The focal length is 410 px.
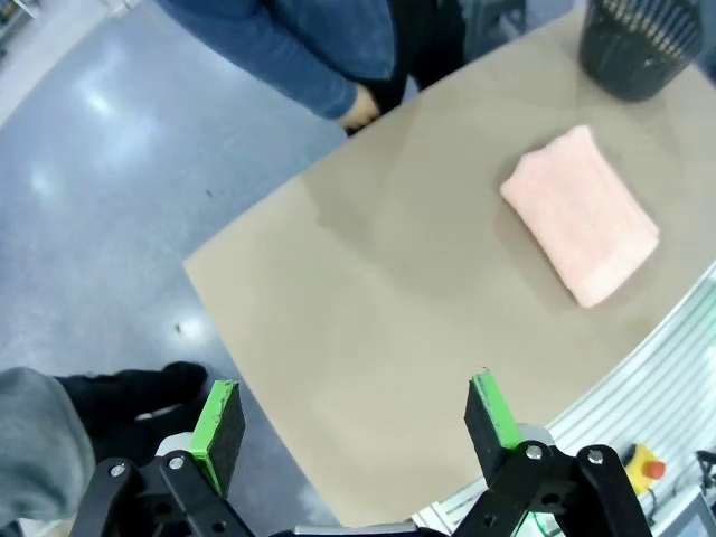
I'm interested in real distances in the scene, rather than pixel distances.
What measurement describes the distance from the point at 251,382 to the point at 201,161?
141.3cm

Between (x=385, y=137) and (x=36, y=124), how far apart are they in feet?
9.23

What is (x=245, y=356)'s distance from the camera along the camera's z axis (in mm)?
665

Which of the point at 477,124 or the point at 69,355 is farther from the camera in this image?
the point at 69,355

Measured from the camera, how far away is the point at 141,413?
42.28 inches

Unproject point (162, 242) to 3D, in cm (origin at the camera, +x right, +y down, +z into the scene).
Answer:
(-88.7, -14.9, 171.0)

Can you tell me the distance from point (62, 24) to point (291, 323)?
3658 millimetres

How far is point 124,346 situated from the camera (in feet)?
5.45

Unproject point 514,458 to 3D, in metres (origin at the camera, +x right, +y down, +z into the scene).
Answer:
(0.042, 0.050, 0.097)

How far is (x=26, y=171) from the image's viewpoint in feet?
6.57

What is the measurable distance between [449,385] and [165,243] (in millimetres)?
1530

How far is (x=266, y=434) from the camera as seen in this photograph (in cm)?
157.2

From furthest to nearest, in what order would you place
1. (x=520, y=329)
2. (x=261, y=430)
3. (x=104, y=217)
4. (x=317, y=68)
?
(x=104, y=217)
(x=261, y=430)
(x=520, y=329)
(x=317, y=68)

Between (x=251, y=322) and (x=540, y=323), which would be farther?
(x=251, y=322)

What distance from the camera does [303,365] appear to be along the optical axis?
2.126 ft

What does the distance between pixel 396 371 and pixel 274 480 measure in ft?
4.01

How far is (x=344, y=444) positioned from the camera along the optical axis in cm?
61.7

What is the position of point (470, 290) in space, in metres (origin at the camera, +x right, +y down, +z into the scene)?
(0.179, 0.025, 0.629)

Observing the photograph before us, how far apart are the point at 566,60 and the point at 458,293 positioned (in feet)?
1.76

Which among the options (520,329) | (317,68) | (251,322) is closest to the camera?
(317,68)

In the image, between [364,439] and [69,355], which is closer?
[364,439]

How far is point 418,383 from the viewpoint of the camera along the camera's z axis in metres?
0.62

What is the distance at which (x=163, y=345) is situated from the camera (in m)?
1.63
